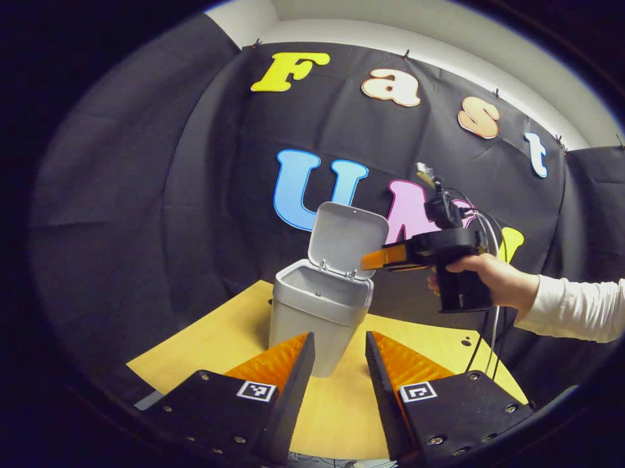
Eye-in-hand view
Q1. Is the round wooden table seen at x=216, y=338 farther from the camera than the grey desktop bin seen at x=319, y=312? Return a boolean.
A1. True

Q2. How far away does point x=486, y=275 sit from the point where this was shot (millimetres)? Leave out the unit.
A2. 187

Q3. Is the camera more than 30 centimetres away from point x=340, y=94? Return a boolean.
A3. True

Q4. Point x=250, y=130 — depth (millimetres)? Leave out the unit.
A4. 703

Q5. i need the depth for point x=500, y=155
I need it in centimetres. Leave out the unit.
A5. 52.8

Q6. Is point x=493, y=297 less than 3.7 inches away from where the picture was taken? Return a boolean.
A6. False

